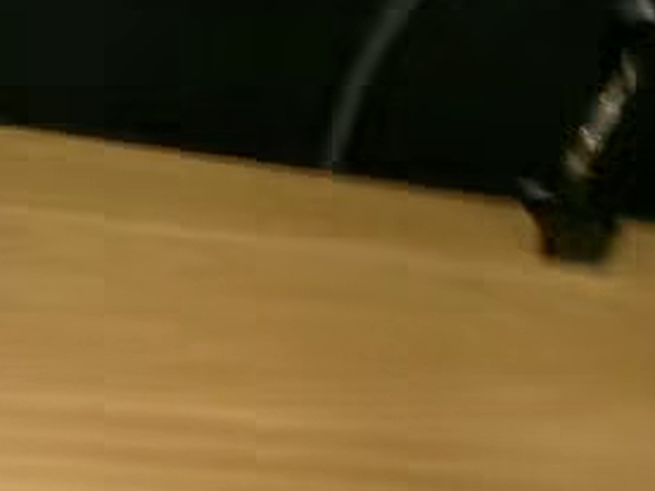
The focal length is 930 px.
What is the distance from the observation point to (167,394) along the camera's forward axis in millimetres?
472

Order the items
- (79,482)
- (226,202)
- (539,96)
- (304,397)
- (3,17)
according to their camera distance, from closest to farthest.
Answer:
(79,482), (304,397), (226,202), (3,17), (539,96)

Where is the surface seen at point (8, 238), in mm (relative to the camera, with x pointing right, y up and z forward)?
(-182, 4, 517)

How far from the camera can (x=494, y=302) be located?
0.573 metres

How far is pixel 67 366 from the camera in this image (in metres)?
0.469

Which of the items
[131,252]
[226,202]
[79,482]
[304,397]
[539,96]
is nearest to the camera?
[79,482]

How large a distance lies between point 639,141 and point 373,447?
366mm

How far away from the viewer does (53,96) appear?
0.664 metres

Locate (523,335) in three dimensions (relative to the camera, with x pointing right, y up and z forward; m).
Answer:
(0.115, -0.054, 0.559)

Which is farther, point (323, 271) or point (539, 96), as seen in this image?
point (539, 96)

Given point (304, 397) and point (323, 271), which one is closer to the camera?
point (304, 397)

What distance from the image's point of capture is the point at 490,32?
25.35 inches

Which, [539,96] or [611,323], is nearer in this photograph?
[611,323]

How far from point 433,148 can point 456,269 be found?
0.152m

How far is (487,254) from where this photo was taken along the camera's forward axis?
0.600m

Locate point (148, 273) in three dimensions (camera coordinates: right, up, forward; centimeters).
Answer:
(-10.2, -1.6, 52.3)

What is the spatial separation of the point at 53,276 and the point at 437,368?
22.0 centimetres

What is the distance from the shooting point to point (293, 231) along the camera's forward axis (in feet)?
1.886

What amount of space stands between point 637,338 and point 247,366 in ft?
0.811

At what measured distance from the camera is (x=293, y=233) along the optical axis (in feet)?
1.881

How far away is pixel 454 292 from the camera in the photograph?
570 mm

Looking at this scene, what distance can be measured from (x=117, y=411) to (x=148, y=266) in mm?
99

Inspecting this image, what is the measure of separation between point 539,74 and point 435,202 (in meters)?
0.129
